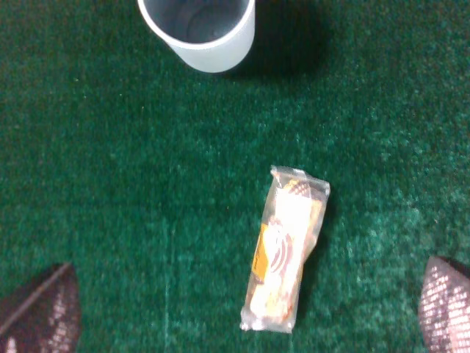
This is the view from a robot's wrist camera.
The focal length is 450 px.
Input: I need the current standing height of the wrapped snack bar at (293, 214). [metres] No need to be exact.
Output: 0.04 meters
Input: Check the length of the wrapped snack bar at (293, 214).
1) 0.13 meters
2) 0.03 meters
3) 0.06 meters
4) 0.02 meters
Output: 1
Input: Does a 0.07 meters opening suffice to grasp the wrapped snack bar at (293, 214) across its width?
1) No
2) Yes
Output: 2
